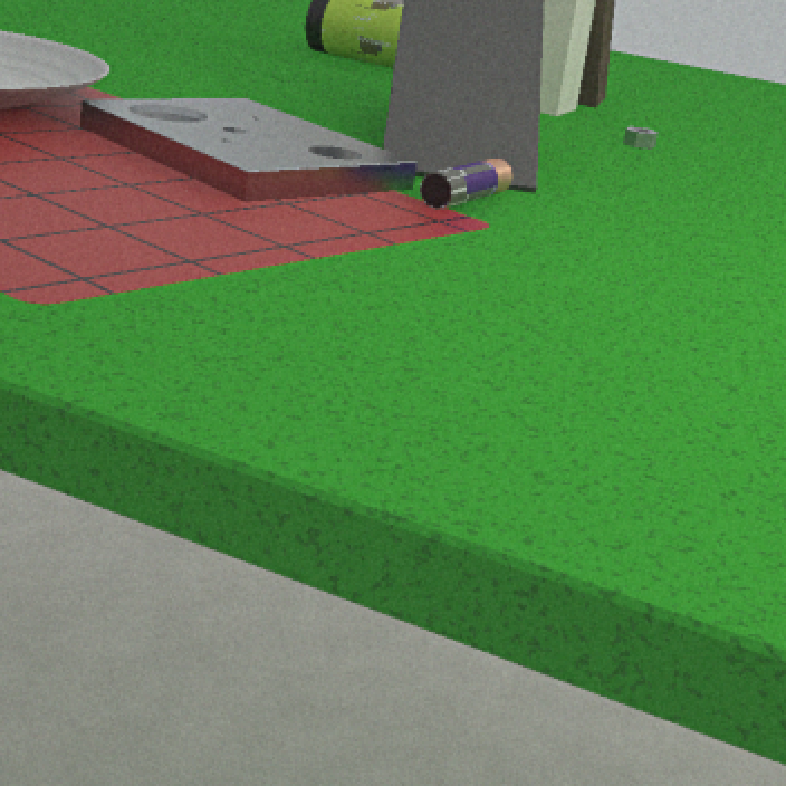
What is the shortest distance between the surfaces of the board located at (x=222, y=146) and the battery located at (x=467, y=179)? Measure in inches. 0.7 in
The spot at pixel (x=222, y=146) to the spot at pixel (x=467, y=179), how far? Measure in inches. 4.8 in
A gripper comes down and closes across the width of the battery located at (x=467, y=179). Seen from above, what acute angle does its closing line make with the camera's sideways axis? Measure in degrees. 29°
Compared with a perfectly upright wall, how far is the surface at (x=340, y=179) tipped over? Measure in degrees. 0°
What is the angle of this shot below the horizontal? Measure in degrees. 21°
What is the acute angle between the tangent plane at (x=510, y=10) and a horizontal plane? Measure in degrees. 31°
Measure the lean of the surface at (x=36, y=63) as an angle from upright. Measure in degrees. 65°
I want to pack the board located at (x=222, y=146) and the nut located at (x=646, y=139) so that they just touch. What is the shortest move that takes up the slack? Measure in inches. 9.9 in
